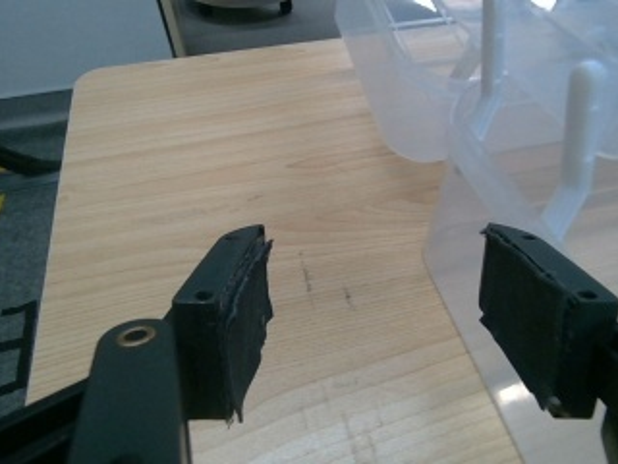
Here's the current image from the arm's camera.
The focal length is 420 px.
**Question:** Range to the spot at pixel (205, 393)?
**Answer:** approx. 76 millimetres

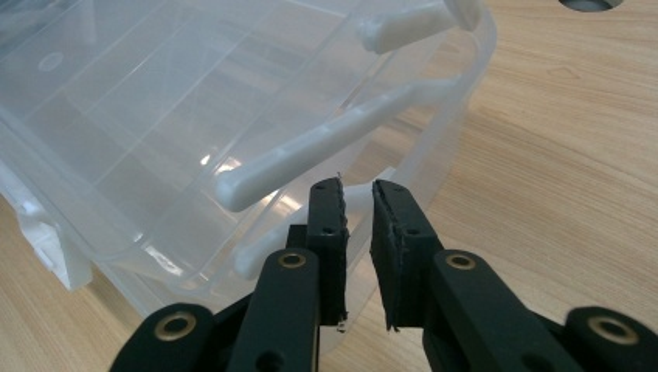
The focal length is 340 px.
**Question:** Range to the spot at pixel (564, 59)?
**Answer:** approx. 256 millimetres

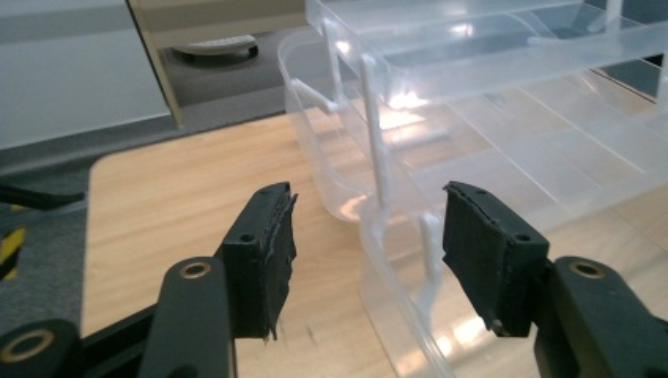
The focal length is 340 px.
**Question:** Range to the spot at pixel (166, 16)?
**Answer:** approx. 1164 millimetres

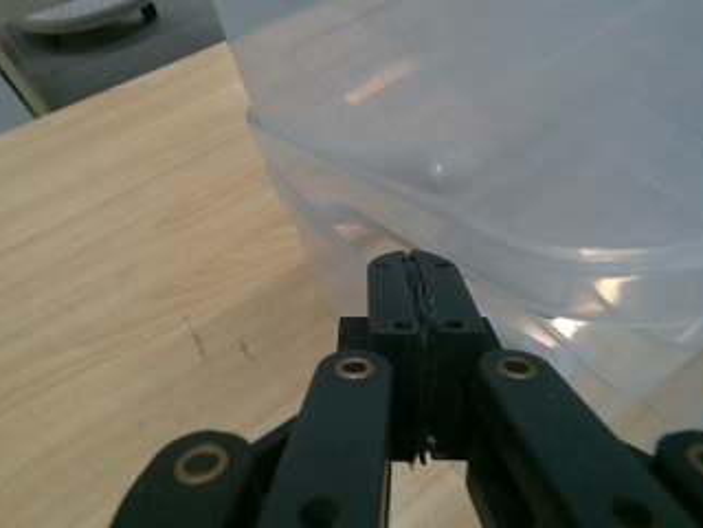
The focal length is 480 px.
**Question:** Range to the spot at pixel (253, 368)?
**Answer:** approx. 260 millimetres

